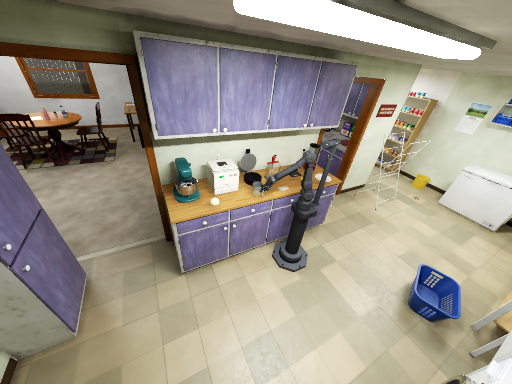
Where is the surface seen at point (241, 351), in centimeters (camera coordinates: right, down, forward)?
(-12.7, 139.9, 172.5)

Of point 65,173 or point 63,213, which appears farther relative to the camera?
point 65,173

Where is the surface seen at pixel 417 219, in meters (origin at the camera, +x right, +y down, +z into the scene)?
(2.939, 0.500, 3.579)

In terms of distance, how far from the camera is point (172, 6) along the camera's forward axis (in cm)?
96.8

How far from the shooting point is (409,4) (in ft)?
1.85

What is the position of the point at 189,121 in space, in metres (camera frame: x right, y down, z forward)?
(-0.558, -0.591, 1.649)

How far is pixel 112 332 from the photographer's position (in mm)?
1748

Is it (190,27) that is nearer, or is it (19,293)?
(19,293)

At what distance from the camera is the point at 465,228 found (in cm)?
349.7

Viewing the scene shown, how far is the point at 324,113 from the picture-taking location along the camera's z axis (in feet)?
7.50

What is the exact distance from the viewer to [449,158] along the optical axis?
13.958 feet

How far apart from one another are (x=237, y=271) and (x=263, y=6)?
7.783ft

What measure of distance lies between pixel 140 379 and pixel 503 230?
19.004ft

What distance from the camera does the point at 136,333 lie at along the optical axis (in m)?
1.76

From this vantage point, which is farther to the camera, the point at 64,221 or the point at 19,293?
the point at 64,221

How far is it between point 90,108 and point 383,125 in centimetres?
719.9

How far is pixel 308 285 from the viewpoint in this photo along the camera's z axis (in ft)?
7.55

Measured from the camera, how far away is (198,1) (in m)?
0.81

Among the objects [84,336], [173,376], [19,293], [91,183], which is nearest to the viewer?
[19,293]

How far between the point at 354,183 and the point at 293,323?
3107 millimetres

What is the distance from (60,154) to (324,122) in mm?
5230

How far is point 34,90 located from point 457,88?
31.125 feet

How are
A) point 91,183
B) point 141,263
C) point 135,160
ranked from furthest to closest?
1. point 135,160
2. point 91,183
3. point 141,263
